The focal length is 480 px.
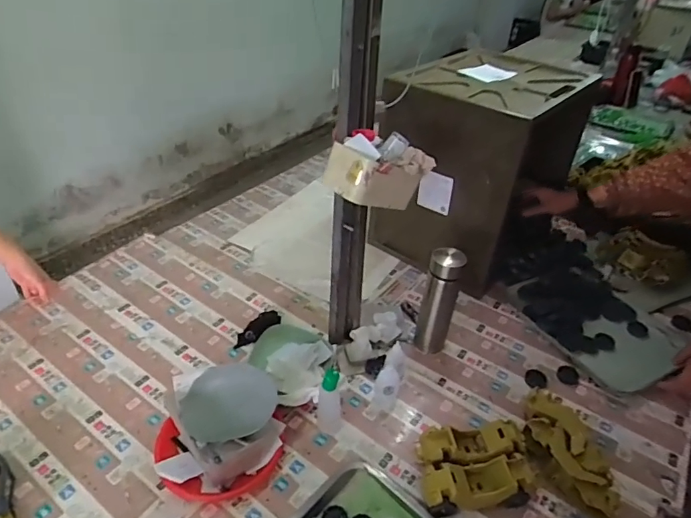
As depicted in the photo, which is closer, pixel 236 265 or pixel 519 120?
pixel 519 120

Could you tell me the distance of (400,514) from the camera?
0.723m

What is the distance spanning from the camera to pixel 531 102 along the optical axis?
101.9 cm

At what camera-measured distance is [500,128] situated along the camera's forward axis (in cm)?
93.6

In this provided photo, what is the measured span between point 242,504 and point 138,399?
29.0cm

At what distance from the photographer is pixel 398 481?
77.5cm

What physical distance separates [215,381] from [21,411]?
1.211 feet

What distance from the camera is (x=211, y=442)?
758 millimetres

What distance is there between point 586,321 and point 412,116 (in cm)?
65.0

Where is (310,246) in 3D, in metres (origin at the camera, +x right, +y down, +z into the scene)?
(-0.089, -0.031, 1.230)

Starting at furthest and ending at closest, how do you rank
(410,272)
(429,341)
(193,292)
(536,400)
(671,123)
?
(671,123)
(410,272)
(193,292)
(429,341)
(536,400)

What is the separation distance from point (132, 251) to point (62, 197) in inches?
54.91

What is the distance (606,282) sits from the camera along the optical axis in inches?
48.90

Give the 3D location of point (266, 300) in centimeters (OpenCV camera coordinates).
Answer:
(-18.0, 9.6, 110.5)

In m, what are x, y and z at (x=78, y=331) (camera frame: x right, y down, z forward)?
(-0.560, 0.152, 1.014)

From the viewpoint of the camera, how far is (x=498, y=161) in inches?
38.25

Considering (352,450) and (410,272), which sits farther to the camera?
(410,272)

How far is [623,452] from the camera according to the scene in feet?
2.746

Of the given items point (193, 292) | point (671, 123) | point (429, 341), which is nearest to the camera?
point (429, 341)

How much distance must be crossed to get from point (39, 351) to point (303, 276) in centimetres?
56.5

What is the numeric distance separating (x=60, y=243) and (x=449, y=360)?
7.095 ft

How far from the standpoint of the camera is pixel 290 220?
136.2 centimetres

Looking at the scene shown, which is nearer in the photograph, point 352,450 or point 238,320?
point 352,450
